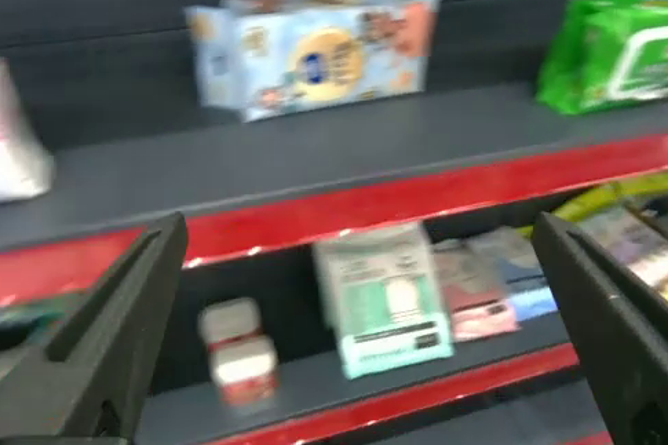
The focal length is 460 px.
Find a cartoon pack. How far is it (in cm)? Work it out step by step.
Pixel: (299, 53)
Edges: (196, 62), (429, 46)
Size in the image = √((429 - 196)² + (62 - 46)²) = 234 px
True size ≈ 25.5 cm
Distance from the camera = focal length × true size / size in the image = 460 × 25.5 / 234 = 50.1 cm
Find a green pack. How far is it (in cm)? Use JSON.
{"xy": [646, 43], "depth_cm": 42.7}
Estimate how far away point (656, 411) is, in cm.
8.0
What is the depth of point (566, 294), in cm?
11.2
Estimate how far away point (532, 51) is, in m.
0.611
